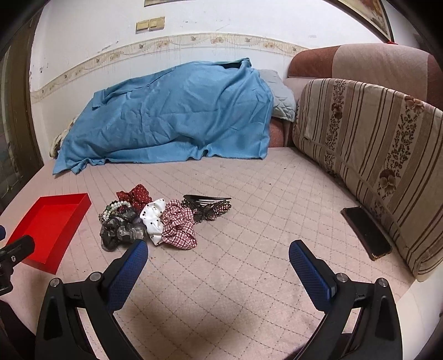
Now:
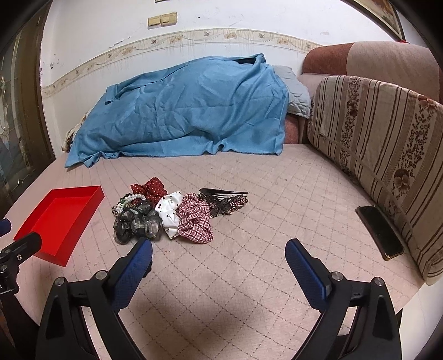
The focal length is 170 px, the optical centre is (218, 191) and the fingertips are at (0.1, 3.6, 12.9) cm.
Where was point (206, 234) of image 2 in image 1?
[189, 240]
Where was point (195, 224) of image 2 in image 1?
[179, 230]
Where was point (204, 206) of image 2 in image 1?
[187, 213]
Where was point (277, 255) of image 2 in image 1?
[261, 259]
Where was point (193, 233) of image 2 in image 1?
[177, 240]
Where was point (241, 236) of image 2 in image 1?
[224, 241]
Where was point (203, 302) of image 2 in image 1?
[188, 306]
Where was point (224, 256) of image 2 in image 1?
[208, 261]
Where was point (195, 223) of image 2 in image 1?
[178, 230]
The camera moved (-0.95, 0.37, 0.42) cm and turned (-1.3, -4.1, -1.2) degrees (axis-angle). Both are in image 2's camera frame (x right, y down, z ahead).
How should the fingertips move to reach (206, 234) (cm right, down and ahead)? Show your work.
Match in image 1: (189, 240)
Lens distortion: small
Corrected for the turn = (189, 240) rotated by (1.3, 4.1, 1.2) degrees = (201, 235)
Disparity in x = 201 - 206 = -5 px, too small to triangulate
Depth ≈ 27.3 cm
Right of the camera ≈ -2.0 cm
Down from the camera ≈ 7.1 cm
Offset = (right, down, depth) - fingertips = (-2.0, 7.1, 27.3) - (0.1, 3.6, 12.9) = (-2.1, 3.5, 14.4) cm
Between the fingers? no
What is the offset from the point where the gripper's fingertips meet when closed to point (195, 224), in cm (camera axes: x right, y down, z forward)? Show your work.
Match in image 1: (179, 230)
Lens distortion: small
Corrected for the turn = (179, 230) rotated by (1.3, 4.1, 1.2) degrees = (191, 225)
Disparity in x = 191 - 195 = -4 px, too small to triangulate
Depth ≈ 26.6 cm
Right of the camera = (x - centre x) * depth / focal length = (195 - 218) * 26.6 / 170 = -3.6 cm
Down from the camera = (y - centre y) * depth / focal length = (224 - 191) * 26.6 / 170 = 5.2 cm
Offset = (right, down, depth) - fingertips = (-3.6, 5.2, 26.6) - (0.1, 3.6, 12.9) = (-3.7, 1.6, 13.7) cm
Between the fingers? no
